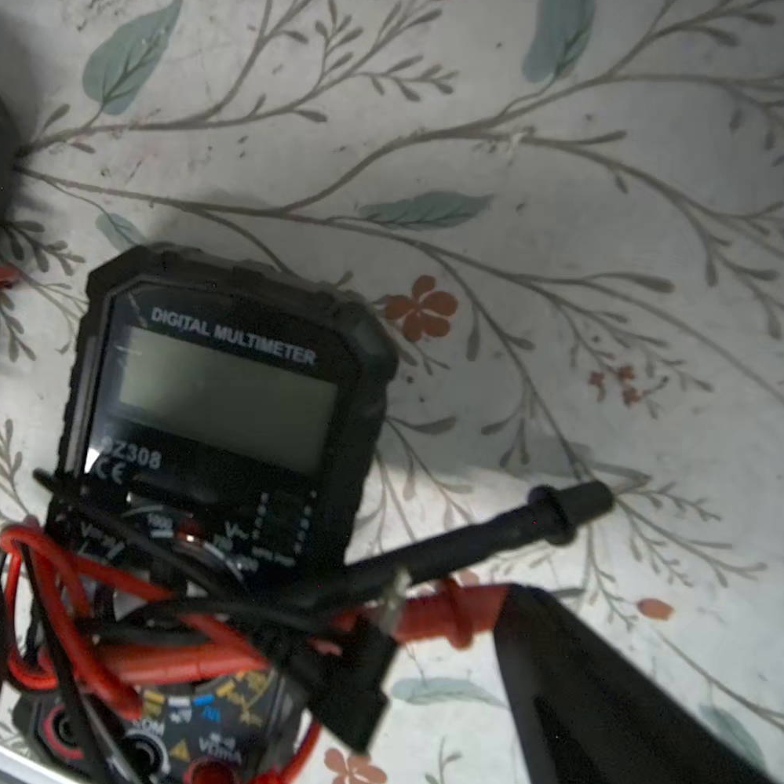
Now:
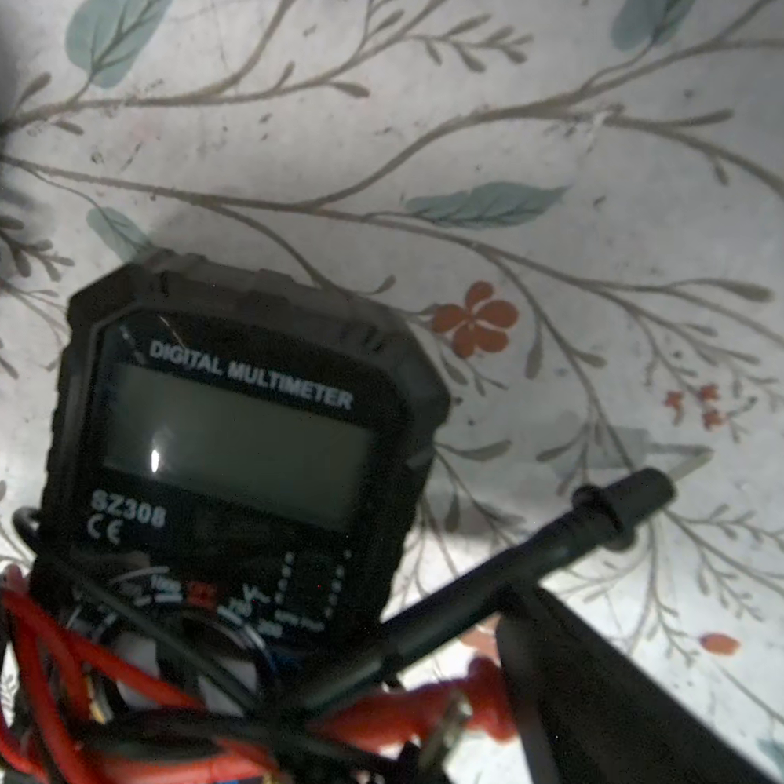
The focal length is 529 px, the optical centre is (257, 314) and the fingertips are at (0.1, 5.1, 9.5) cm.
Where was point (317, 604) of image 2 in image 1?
[288, 540]
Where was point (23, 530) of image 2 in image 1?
[41, 477]
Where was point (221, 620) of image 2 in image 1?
[206, 555]
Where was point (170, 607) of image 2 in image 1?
[158, 535]
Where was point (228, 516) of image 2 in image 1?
[214, 460]
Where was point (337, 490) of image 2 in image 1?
[305, 437]
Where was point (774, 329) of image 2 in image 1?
[678, 316]
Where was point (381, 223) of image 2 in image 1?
[340, 225]
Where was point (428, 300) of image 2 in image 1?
[380, 292]
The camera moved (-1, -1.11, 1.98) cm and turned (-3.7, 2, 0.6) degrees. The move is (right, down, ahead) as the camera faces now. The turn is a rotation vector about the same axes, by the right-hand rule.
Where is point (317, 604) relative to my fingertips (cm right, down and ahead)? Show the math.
Same point in image 1: (288, 540)
Lens distortion: small
Corrected for the turn = (288, 540) rotated by (3.7, -2, -0.6) degrees = (271, 500)
Parallax in y = 500 - 604 = -104 px
Pixels from centre = 500 - 314 = 186 px
Depth = (focal length · move down - pixels from centre · move ahead) / parallax = (529 · (-1.11) - 186 · 1.98) / (-104) = (-587.19 - 368.28) / (-104) = -955.47 / (-104) = 9.2 cm
Right of the camera ≈ 1.0 cm
Down from the camera ≈ 4.7 cm
Offset = (right, down, depth) - fingertips = (1.0, 4.7, 9.2) - (0.1, 5.1, 9.5) = (0.9, -0.4, -0.3) cm
If I closed now, would that point be between the fingertips? yes
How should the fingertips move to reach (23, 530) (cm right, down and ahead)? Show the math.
Same point in image 1: (41, 477)
Lens distortion: small
Corrected for the turn = (41, 477) rotated by (3.7, -2, -0.6) degrees = (25, 445)
Parallax in y = 445 - 530 = -85 px
Pixels from centre = 445 - 314 = 131 px
Depth = (focal length · move down - pixels from centre · move ahead) / parallax = (529 · (-1.11) - 131 · 1.98) / (-85) = (-587.19 - 259.38) / (-85) = -846.57 / (-85) = 10.0 cm
Right of the camera ≈ -4.4 cm
Down from the camera ≈ 3.8 cm
Offset = (right, down, depth) - fingertips = (-4.4, 3.8, 10.0) - (0.1, 5.1, 9.5) = (-4.5, -1.3, 0.5) cm
If I closed now, would that point be between the fingertips? maybe
